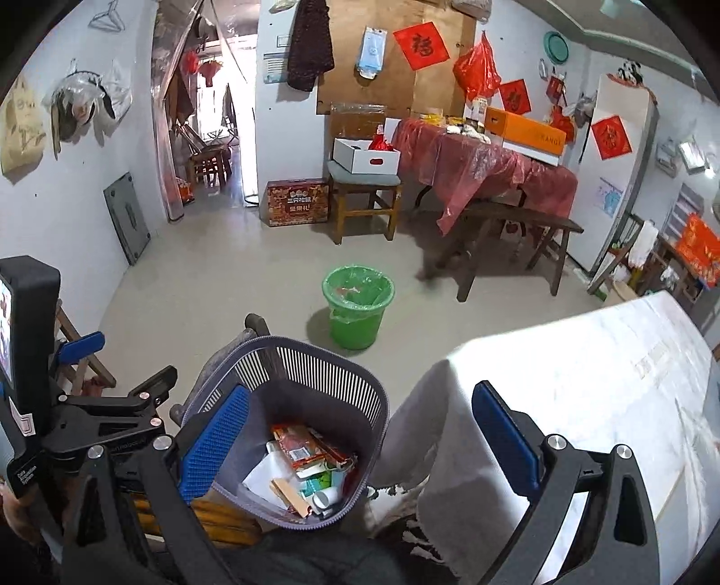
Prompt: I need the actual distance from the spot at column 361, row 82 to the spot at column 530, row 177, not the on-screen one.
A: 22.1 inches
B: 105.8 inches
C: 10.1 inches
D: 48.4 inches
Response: D

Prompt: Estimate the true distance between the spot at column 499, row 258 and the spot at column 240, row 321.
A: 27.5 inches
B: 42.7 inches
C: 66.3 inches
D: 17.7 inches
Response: C

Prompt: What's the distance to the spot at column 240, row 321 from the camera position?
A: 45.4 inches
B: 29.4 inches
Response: A

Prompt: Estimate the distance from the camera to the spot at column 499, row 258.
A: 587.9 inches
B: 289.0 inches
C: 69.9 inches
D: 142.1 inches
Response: C

